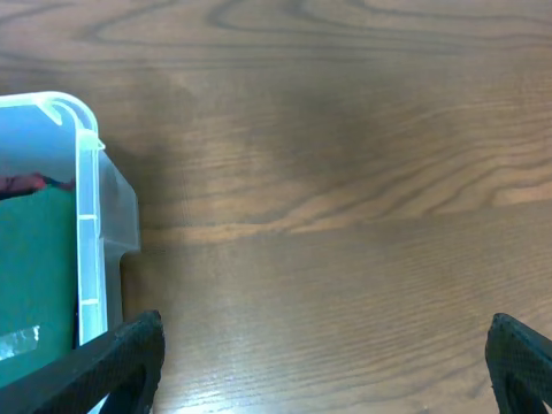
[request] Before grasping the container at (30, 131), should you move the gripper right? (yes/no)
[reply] No.
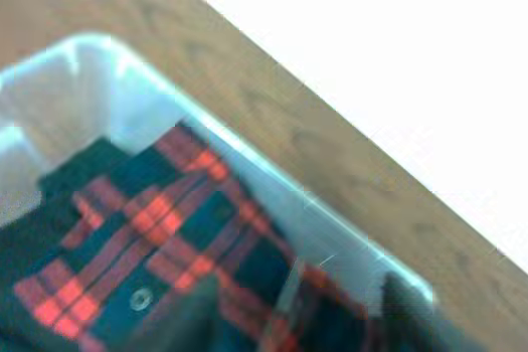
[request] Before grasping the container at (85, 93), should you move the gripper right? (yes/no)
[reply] No.
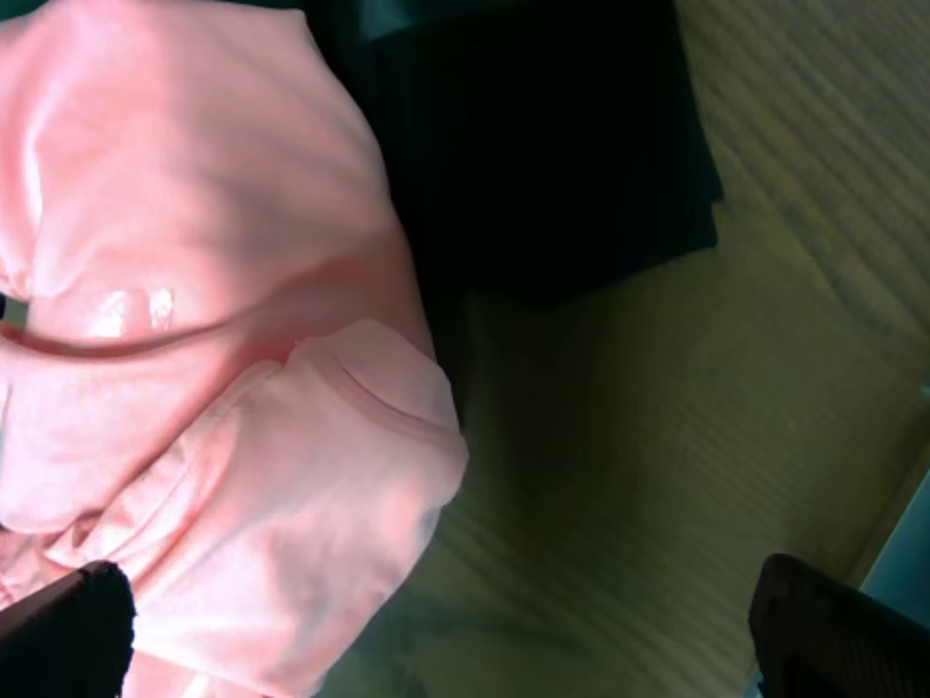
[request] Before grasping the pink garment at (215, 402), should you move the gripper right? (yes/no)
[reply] No.
